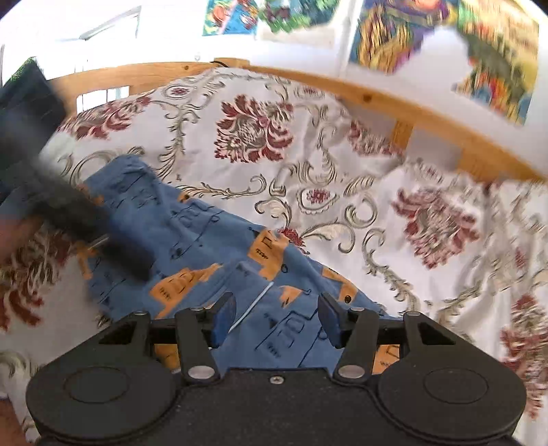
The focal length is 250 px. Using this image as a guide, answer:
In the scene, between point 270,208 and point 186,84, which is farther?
point 186,84

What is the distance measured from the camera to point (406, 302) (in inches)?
10.00

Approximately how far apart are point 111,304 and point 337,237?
276mm

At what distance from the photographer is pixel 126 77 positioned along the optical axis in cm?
41.4

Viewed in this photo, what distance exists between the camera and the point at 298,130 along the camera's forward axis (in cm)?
44.2

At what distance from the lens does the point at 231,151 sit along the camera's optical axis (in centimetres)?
40.4

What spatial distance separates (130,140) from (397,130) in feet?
1.870

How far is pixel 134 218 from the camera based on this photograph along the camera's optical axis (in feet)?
0.862

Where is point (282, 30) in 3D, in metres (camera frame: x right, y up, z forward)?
(0.016, 0.611, 0.582)

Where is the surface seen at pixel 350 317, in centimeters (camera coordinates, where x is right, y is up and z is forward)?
(2.9, -3.2, 9.5)

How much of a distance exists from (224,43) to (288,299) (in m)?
0.869

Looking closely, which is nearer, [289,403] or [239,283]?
[289,403]

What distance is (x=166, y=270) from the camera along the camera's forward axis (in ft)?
0.768

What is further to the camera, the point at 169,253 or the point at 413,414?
the point at 169,253

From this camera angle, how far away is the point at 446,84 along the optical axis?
0.460 metres

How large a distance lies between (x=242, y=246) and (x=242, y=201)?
0.097 meters

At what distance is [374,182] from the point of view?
402 mm

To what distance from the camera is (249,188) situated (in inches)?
14.87

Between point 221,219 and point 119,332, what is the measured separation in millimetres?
225

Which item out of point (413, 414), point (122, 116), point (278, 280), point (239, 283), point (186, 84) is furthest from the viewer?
point (186, 84)

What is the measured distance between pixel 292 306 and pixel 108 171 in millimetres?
281

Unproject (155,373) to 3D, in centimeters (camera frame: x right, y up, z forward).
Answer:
(-2.9, -3.3, 5.0)

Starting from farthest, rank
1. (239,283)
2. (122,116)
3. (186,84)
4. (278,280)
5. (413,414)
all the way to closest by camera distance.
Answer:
1. (186,84)
2. (122,116)
3. (278,280)
4. (239,283)
5. (413,414)
